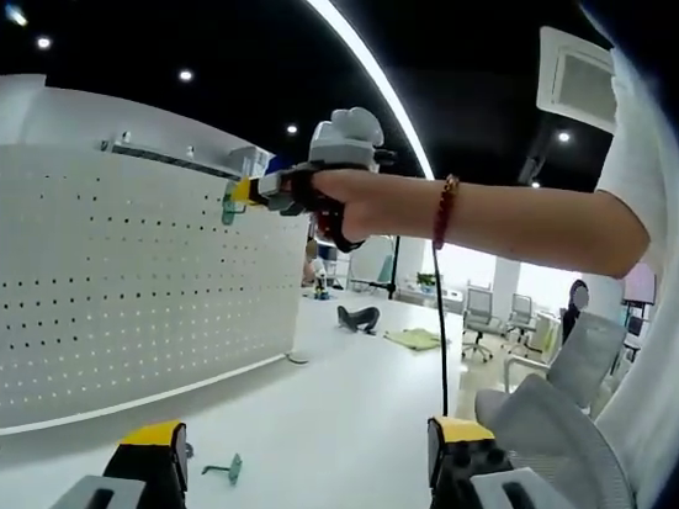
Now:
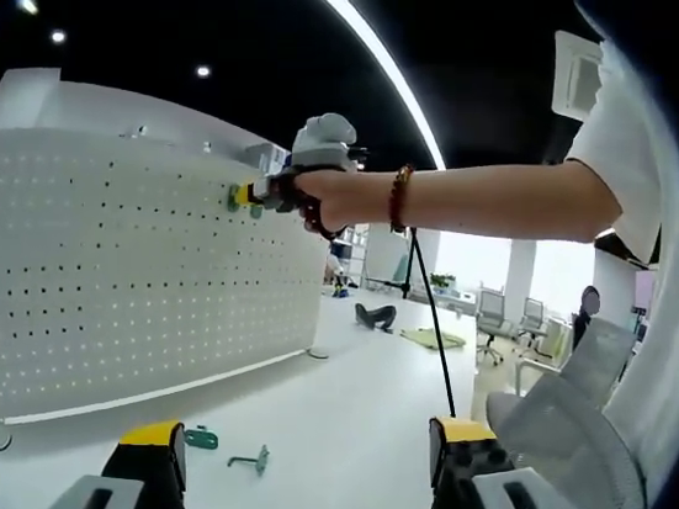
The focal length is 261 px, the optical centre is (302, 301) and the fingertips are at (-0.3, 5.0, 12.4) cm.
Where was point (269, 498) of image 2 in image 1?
[247, 506]
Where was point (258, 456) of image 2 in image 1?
[231, 465]
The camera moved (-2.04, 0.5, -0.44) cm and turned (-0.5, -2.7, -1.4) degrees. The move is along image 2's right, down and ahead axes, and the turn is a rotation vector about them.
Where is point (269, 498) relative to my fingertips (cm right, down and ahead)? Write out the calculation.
Same point in image 1: (247, 506)
Lens distortion: too large to triangulate
Depth ≈ 21.6 cm
Right of the camera ≈ -3.5 cm
Down from the camera ≈ 20.7 cm
Offset = (right, down, depth) − fingertips = (-3.5, 20.7, 21.6) − (-0.3, 5.0, 12.4) = (-3.2, 15.7, 9.2) cm
Between the fingers? no
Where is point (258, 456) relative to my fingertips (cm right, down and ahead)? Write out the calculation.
Same point in image 1: (231, 465)
Lens distortion: too large to triangulate
Depth ≈ 25.7 cm
Right of the camera ≈ -5.0 cm
Down from the camera ≈ 17.7 cm
Offset = (right, down, depth) − fingertips = (-5.0, 17.7, 25.7) − (-0.3, 5.0, 12.4) = (-4.7, 12.7, 13.3) cm
Between the fingers? no
